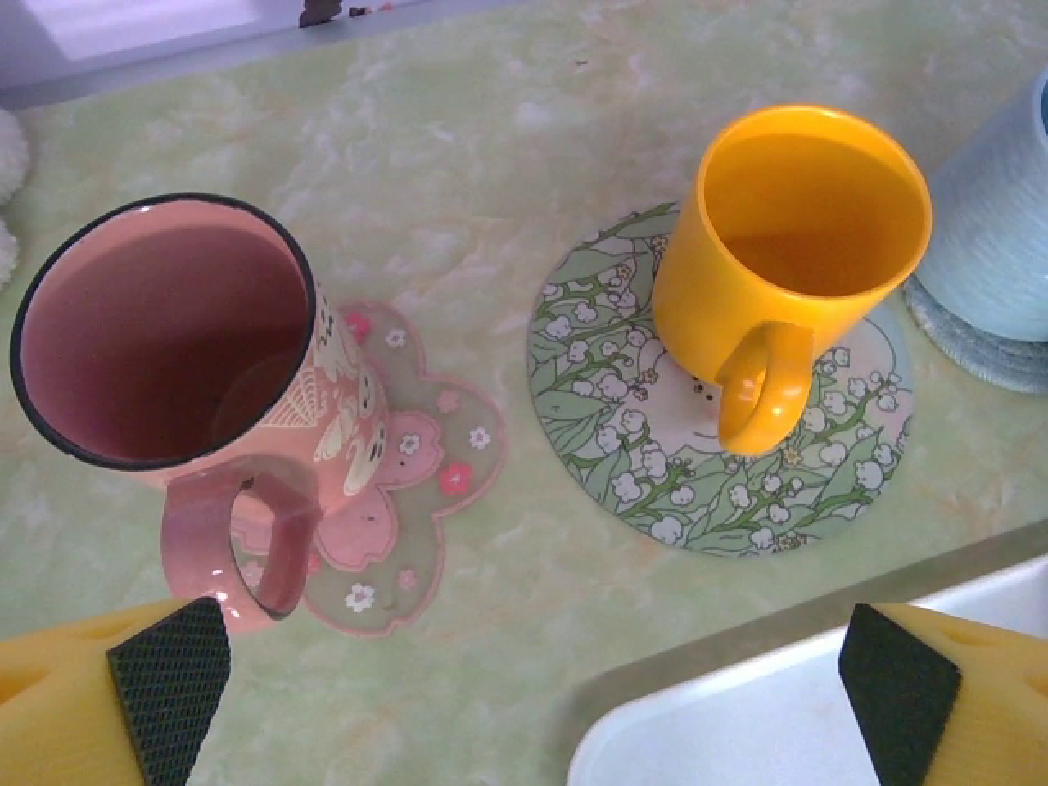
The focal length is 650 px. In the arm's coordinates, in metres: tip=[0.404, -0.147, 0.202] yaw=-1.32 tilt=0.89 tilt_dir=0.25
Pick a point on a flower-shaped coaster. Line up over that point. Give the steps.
Flower-shaped coaster: at (411, 475)
Where the gripper would land: (533, 630)
Offset right in the image ≈ -0.055 m
Offset up in the image ≈ 0.064 m
Image right, in the arm's axes = (cos(yaw), sin(yaw)) = (cos(-1.32), sin(-1.32)) = (0.248, -0.969)
Image up, in the arm's axes = (-sin(yaw), cos(yaw)) = (0.969, 0.248)
Move = offset right × image right + offset up × image up = -0.055 × (0.248, -0.969) + 0.064 × (0.969, 0.248) = (0.048, 0.069) m
Goal = tip + move = (0.404, -0.147) + (0.048, 0.069) = (0.452, -0.078) m
Length of the move = √(0.048² + 0.069²) = 0.084 m
Lined up before moving (within 0.02 m)? 0.084 ≥ 0.02, so no
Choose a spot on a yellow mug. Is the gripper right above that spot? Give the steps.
Yellow mug: at (803, 246)
Where the gripper would land: (533, 630)
Offset right in the image ≈ 0.120 m
Offset up in the image ≈ 0.162 m
Image right, in the arm's axes = (cos(yaw), sin(yaw)) = (cos(-1.32), sin(-1.32)) = (0.248, -0.969)
Image up, in the arm's axes = (-sin(yaw), cos(yaw)) = (0.969, 0.248)
Move = offset right × image right + offset up × image up = 0.120 × (0.248, -0.969) + 0.162 × (0.969, 0.248) = (0.187, -0.076) m
Goal = tip + move = (0.404, -0.147) + (0.187, -0.076) = (0.591, -0.223) m
Length of the move = √(0.187² + (-0.076)²) = 0.202 m
Lined up (within 0.02 m)? 0.202 ≥ 0.02, so no
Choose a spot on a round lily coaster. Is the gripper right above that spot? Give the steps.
Round lily coaster: at (655, 460)
Where the gripper would land: (533, 630)
Offset right in the image ≈ 0.055 m
Offset up in the image ≈ 0.072 m
Image right, in the arm's axes = (cos(yaw), sin(yaw)) = (cos(-1.32), sin(-1.32)) = (0.248, -0.969)
Image up, in the arm's axes = (-sin(yaw), cos(yaw)) = (0.969, 0.248)
Move = offset right × image right + offset up × image up = 0.055 × (0.248, -0.969) + 0.072 × (0.969, 0.248) = (0.083, -0.035) m
Goal = tip + move = (0.404, -0.147) + (0.083, -0.035) = (0.487, -0.182) m
Length of the move = √(0.083² + (-0.035)²) = 0.090 m
Lined up (within 0.02 m)? 0.090 ≥ 0.02, so no
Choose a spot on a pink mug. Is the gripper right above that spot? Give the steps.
Pink mug: at (166, 344)
Where the gripper would land: (533, 630)
Offset right in the image ≈ -0.137 m
Offset up in the image ≈ 0.095 m
Image right, in the arm's axes = (cos(yaw), sin(yaw)) = (cos(-1.32), sin(-1.32)) = (0.248, -0.969)
Image up, in the arm's axes = (-sin(yaw), cos(yaw)) = (0.969, 0.248)
Move = offset right × image right + offset up × image up = -0.137 × (0.248, -0.969) + 0.095 × (0.969, 0.248) = (0.058, 0.156) m
Goal = tip + move = (0.404, -0.147) + (0.058, 0.156) = (0.462, 0.009) m
Length of the move = √(0.058² + 0.156²) = 0.166 m
Lined up (within 0.02 m)? 0.166 ≥ 0.02, so no
